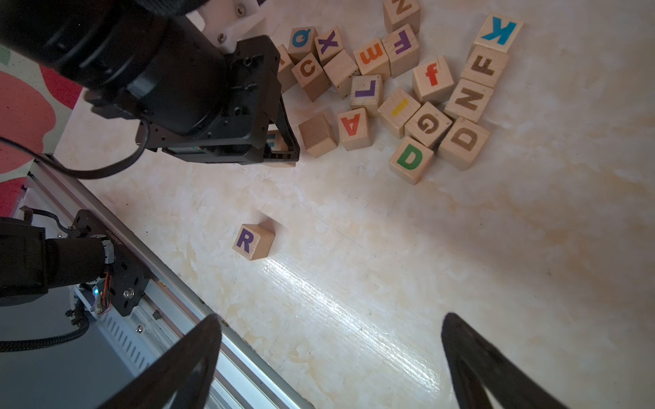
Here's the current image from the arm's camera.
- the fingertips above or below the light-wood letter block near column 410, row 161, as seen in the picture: Below.
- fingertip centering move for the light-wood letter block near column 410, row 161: Right 7.5 cm, up 2.4 cm.
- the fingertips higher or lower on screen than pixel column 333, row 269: Lower.
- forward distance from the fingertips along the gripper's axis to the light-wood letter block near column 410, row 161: 14.1 cm.
